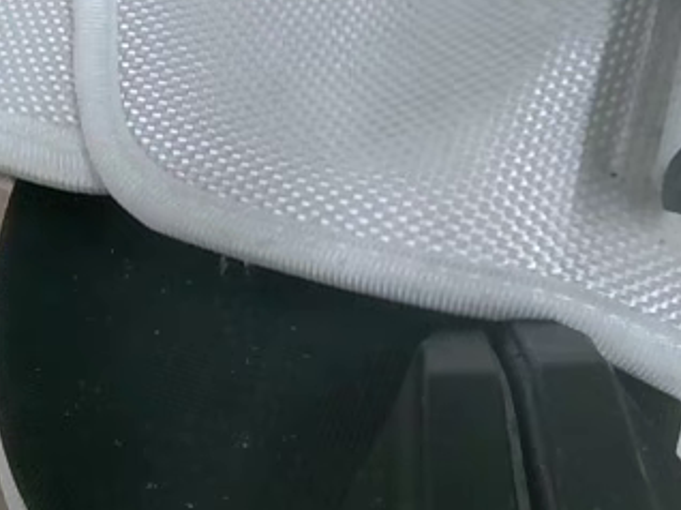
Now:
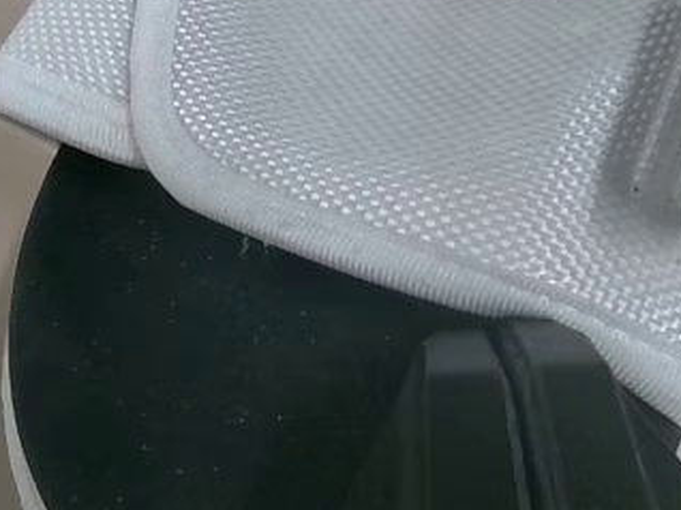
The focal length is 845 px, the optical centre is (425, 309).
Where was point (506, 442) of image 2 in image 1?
on the gripper
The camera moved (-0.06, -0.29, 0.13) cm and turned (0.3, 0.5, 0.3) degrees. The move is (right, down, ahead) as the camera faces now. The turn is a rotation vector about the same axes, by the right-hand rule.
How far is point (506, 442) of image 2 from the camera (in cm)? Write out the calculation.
In image 1: it moves with the camera, so can't triangulate
Depth by eye ≈ 6.5 cm
